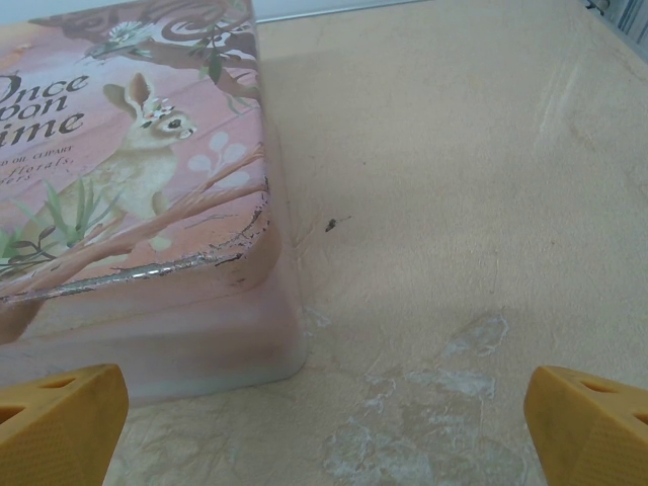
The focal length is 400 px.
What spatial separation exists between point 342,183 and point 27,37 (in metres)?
0.167

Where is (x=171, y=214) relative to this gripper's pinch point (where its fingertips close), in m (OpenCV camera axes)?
(-0.041, -0.043, 0.009)

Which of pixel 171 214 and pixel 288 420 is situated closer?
pixel 171 214

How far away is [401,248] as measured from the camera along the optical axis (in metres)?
0.191

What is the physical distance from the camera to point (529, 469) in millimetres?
131

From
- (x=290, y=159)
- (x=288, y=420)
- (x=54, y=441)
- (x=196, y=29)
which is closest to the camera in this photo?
(x=54, y=441)

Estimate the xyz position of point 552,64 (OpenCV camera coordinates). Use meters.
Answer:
(0.159, -0.125, 0.274)

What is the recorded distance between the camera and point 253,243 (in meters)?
0.096

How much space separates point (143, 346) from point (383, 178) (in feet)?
0.491

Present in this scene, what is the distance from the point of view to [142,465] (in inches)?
5.66

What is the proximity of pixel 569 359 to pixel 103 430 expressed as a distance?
15.7cm

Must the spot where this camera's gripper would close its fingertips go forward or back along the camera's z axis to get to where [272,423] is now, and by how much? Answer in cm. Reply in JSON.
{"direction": "forward", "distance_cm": 5.4}

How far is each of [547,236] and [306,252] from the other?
0.115 m

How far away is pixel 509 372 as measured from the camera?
0.494ft

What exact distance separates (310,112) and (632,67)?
218mm

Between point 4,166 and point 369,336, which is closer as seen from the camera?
point 4,166

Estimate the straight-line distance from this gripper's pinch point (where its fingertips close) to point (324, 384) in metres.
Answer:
0.065

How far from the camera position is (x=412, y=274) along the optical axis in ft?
0.595

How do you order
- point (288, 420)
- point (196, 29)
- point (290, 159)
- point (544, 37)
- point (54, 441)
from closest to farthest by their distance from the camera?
point (54, 441)
point (288, 420)
point (196, 29)
point (290, 159)
point (544, 37)

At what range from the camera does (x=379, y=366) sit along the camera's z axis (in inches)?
6.19

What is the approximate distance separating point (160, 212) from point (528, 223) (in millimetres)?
168

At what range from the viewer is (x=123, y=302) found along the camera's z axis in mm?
100

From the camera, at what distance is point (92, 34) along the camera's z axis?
18.0 cm

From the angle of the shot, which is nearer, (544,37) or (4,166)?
(4,166)

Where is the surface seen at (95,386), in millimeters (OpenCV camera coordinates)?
(-49, 31, 84)

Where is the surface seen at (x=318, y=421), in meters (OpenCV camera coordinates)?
(-0.003, 0.067, 0.147)

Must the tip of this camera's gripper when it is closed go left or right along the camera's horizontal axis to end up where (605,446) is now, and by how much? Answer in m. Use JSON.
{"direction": "right", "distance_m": 0.048}
